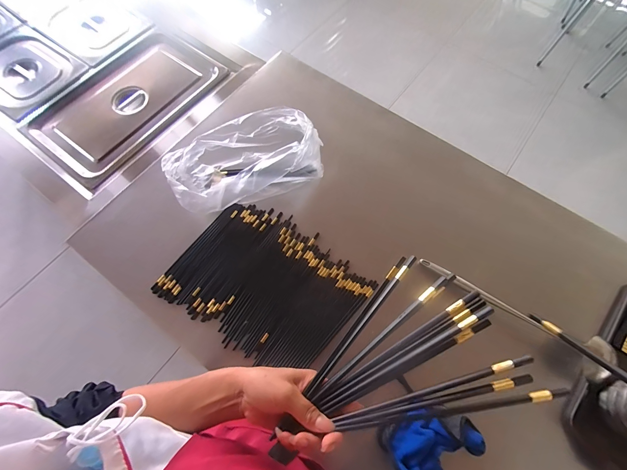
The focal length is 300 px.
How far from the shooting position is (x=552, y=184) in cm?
166.3

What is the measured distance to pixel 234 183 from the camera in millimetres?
670

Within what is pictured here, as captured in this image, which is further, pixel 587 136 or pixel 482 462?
pixel 587 136

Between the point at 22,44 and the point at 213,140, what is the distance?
3.588 ft

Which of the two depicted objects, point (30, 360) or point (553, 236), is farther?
point (30, 360)

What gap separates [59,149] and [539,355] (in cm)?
139.8

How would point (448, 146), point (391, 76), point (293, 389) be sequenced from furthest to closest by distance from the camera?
point (391, 76), point (448, 146), point (293, 389)

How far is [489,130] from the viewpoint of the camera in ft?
5.578

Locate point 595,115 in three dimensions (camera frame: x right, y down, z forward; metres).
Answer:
(1.746, -0.739, 1.830)

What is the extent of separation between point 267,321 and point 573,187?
1939mm

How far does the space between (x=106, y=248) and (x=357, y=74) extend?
6.218 ft

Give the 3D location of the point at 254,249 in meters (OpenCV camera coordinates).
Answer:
(-0.134, 0.033, 0.671)

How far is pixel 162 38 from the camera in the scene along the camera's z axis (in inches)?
40.77

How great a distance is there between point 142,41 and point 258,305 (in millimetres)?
1011

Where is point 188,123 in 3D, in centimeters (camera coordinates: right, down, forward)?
(-37.3, -33.4, 88.2)

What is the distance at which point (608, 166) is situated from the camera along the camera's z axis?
5.801 ft

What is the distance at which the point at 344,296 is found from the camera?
640 millimetres

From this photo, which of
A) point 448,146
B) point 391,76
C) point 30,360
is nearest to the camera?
point 448,146

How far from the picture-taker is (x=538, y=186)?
1628 mm

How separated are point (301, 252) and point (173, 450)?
44.4 centimetres

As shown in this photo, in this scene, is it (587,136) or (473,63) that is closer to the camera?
(587,136)

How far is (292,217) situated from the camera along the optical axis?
0.712 meters

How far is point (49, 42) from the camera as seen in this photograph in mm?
1119
